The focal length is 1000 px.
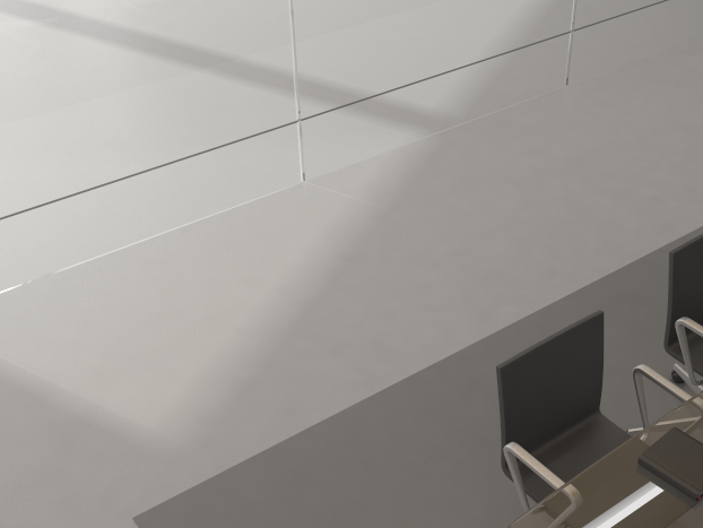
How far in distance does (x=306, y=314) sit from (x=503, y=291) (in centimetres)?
87

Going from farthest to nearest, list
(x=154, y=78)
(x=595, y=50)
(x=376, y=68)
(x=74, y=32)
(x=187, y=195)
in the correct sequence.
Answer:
(x=595, y=50)
(x=376, y=68)
(x=187, y=195)
(x=154, y=78)
(x=74, y=32)

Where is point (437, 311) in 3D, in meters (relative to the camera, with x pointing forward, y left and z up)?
(4.28, -0.37, -0.20)

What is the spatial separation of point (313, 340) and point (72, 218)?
48.6 inches

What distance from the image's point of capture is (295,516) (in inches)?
133

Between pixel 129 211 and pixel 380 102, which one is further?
pixel 380 102

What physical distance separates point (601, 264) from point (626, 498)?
2.20 metres

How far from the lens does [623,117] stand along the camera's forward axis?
5.70 meters

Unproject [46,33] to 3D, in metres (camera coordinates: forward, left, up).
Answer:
(4.08, 1.18, 0.89)

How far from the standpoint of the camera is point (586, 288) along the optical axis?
4.37 m

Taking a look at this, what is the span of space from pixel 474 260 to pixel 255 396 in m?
1.27

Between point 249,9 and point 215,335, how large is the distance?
1461 mm

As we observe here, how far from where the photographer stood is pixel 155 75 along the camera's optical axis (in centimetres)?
443

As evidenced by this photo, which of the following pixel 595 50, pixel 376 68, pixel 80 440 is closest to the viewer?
pixel 80 440

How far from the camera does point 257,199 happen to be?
5063 millimetres

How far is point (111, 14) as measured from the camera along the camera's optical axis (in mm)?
4190

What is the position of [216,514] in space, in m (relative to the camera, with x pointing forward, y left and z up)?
(3.40, 0.46, -0.85)

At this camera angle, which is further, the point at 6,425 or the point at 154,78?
the point at 154,78

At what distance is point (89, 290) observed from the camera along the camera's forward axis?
4.49m

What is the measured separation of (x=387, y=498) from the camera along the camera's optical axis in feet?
11.2

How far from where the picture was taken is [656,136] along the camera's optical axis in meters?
5.50

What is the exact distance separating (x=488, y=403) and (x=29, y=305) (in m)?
2.02

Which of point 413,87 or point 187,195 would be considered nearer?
point 187,195
